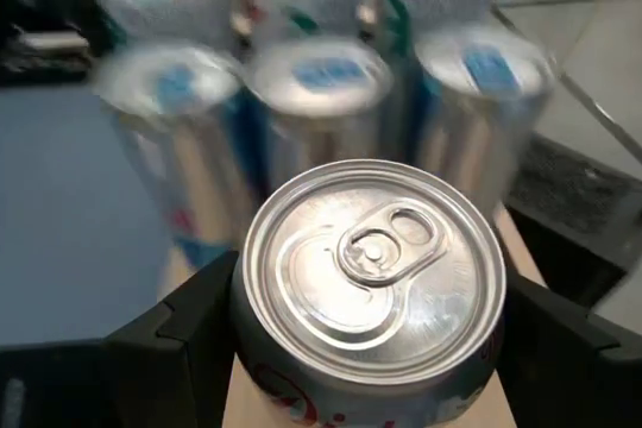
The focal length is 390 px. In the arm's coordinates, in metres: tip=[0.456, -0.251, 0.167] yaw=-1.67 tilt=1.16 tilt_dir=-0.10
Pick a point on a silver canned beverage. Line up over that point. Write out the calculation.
Silver canned beverage: pixel (371, 279)
Going straight down, the gripper lands at: (366, 280)
Gap right in the picture ≈ -0.001 m
Gap up in the picture ≈ -0.016 m
Picture right, in the arm's axes = (cos(yaw), sin(yaw)) = (cos(-1.67), sin(-1.67)) = (-0.099, -0.995)
Picture up, in the arm's axes = (-sin(yaw), cos(yaw)) = (0.995, -0.099)
Move = gap right × picture right + gap up × picture up = -0.001 × (-0.099, -0.995) + (-0.016) × (0.995, -0.099) = (-0.016, 0.003) m
Target = tip + move = (0.456, -0.251) + (-0.016, 0.003) = (0.440, -0.248) m
Distance to move = √((-0.016)² + 0.003²) = 0.016 m
Already lined up (within 0.02 m)? 0.016 < 0.02, so yes
